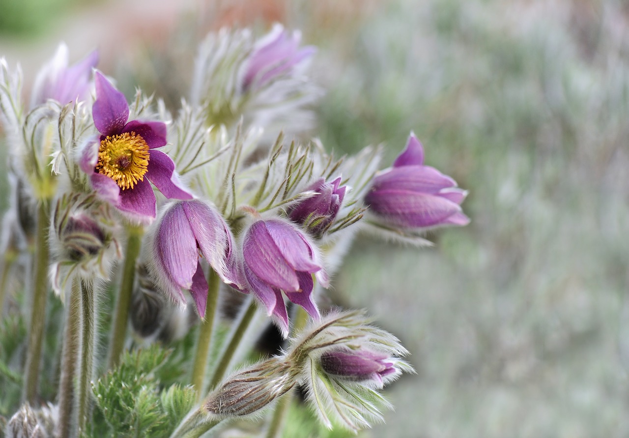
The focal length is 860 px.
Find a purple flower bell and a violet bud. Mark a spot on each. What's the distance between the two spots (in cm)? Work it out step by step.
Purple flower bell: pixel (128, 157), depth ≈ 30.0 cm
Violet bud: pixel (282, 267), depth ≈ 28.8 cm
Gap in the image plane ≈ 6.6 cm
Depth gap = 30.0 − 28.8 = 1.2 cm
Total distance = √(gap in the image plane² + depth gap²) = √(6.6² + 1.2²) = 6.7 cm
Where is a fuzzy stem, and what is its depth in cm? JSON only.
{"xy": [38, 305], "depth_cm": 34.9}
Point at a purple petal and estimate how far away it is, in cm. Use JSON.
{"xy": [411, 208], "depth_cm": 34.0}
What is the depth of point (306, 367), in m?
0.31
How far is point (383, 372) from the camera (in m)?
0.30
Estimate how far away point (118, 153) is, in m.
0.30
